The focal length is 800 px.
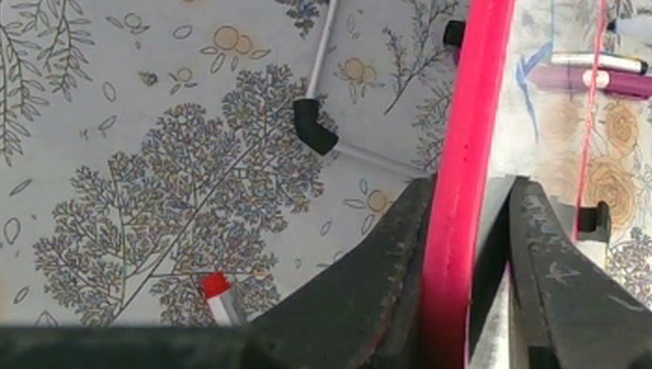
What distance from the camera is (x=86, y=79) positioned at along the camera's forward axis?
31.8 cm

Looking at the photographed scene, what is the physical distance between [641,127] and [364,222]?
195 millimetres

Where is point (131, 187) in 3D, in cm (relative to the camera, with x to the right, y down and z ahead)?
(-7.1, 0.0, 32.0)

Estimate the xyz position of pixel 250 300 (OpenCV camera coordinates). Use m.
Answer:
(-0.028, 0.045, 0.333)

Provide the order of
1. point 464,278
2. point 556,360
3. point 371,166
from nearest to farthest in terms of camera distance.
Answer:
point 556,360, point 464,278, point 371,166

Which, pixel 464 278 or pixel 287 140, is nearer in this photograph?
pixel 464 278

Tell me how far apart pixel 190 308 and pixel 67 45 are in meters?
0.109

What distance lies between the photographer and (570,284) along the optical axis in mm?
92

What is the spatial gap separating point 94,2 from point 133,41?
20mm

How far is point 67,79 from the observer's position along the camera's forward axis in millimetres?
315

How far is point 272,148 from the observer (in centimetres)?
34.6

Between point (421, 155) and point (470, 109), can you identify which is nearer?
point (470, 109)

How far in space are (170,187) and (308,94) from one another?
0.231ft

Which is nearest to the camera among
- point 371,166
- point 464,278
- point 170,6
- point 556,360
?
point 556,360

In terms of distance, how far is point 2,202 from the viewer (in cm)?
30.2

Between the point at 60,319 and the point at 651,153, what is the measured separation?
1.050 feet

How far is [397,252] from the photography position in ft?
0.350

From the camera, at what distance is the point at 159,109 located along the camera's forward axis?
0.329 metres

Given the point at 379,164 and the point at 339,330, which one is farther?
the point at 379,164

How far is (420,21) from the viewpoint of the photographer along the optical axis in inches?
15.27

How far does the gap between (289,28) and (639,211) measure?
0.225 meters

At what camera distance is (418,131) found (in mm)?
379

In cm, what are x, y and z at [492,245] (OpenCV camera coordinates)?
(2.4, 0.9, 11.5)
